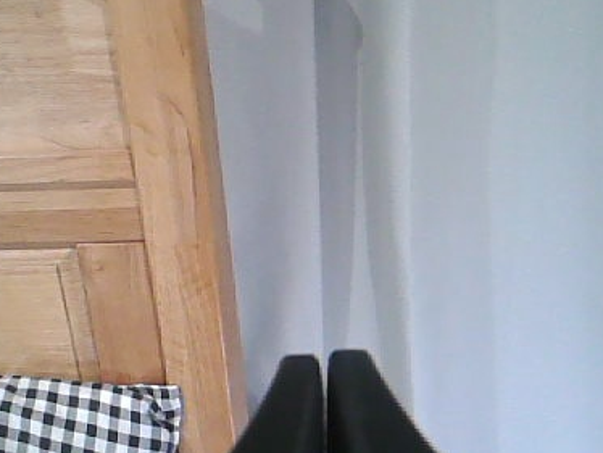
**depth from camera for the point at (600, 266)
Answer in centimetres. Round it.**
75 cm

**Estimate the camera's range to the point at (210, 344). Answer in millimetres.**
711 mm

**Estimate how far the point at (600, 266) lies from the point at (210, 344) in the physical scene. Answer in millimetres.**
371 mm

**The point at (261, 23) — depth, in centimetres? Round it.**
74 cm

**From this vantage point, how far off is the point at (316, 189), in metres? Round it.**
0.80 m

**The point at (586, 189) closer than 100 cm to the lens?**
Yes

